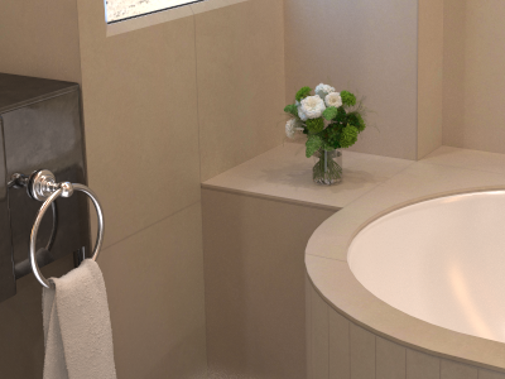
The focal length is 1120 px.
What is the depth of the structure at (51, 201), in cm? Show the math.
Opposite edges: (69, 182), (48, 288)
True span ≈ 20.5 cm
Span in pixels = √((69 − 48)² + (288 − 182)²) = 108 px
Depth = focal length × true span / span in pixels = 1120 × 20.5 / 108 = 212.6 cm
